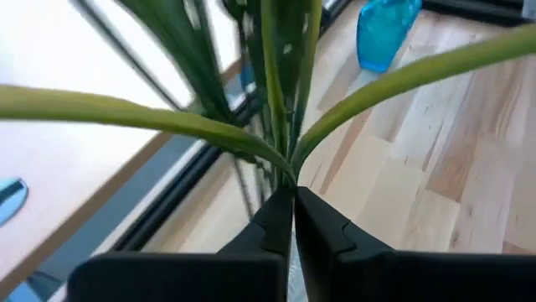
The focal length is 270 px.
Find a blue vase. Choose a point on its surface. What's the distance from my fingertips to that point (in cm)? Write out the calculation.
Where the fingertips would meet: at (294, 200), depth ~ 11.0 cm
Blue vase: at (381, 33), depth ~ 37.1 cm
Ahead = object depth - fingertip depth = 37.1 - 11.0 = 26.1 cm
Right of the fingertips ~ 14.4 cm
Down from the fingertips ~ -18.3 cm
Distance = sqrt(ahead**2 + right**2 + down**2) = sqrt(26.1**2 + 14.4**2 + (-18.3)**2) = 35.0 cm
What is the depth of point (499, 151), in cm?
33.0
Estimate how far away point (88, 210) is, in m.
0.346
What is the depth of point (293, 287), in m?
0.267
